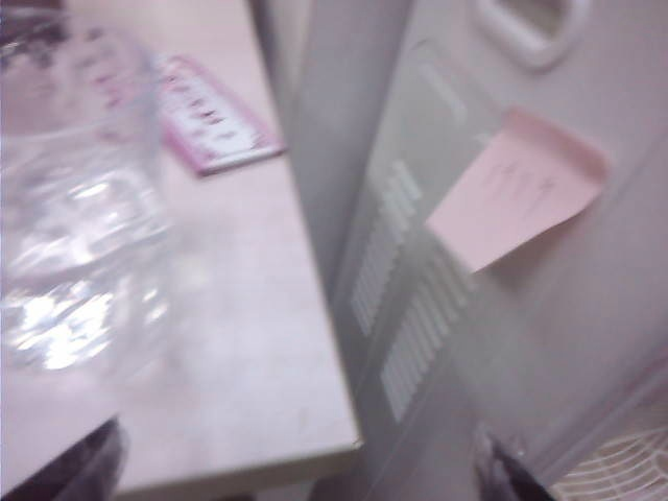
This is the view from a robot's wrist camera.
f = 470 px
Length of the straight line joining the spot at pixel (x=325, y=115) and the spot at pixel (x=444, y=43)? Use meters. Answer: About 0.142 meters.
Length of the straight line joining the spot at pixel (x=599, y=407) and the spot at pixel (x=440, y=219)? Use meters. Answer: About 0.118 meters.
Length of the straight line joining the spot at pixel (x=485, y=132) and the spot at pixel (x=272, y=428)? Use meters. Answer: About 0.195 meters.
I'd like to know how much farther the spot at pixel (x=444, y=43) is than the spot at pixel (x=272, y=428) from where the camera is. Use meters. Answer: 0.133 meters more distance.
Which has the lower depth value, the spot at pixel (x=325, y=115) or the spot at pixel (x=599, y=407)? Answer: It looks like the spot at pixel (x=599, y=407) is nearer.
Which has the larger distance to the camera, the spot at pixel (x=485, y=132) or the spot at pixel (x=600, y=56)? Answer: The spot at pixel (x=485, y=132) is the farther one.
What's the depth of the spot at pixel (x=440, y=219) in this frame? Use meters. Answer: The depth is 0.265 meters.
